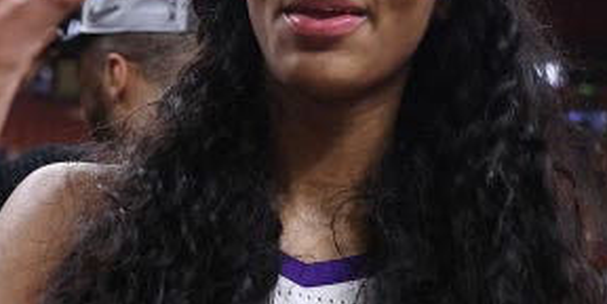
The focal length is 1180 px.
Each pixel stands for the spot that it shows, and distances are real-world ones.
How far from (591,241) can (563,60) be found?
0.26 metres

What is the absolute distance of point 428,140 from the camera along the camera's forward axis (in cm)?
147

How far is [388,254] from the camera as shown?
4.35 ft

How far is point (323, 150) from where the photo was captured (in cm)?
138

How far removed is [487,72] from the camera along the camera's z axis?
1.50 m

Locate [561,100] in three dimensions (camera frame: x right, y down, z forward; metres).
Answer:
(0.35, -0.07, 1.60)

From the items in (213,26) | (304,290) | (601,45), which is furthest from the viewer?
(601,45)

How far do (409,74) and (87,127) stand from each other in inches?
31.1

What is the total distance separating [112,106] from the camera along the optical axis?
7.09 feet

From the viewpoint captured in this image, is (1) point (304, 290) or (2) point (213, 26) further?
(2) point (213, 26)

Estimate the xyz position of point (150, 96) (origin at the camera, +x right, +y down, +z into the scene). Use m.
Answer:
(-0.28, -0.10, 2.13)

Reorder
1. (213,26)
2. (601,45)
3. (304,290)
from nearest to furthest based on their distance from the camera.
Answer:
1. (304,290)
2. (213,26)
3. (601,45)

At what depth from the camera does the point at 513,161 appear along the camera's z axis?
1.46 meters

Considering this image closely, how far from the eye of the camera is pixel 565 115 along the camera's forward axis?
5.27 ft

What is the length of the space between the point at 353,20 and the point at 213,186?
0.90 feet

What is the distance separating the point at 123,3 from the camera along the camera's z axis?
218 cm

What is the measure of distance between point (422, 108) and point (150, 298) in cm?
45

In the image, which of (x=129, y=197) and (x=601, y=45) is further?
(x=601, y=45)

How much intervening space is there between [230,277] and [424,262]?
0.23m

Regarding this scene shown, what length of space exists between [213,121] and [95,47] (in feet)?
2.70

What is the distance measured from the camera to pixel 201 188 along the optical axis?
136cm

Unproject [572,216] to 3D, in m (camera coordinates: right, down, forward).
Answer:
(0.33, 0.08, 1.49)
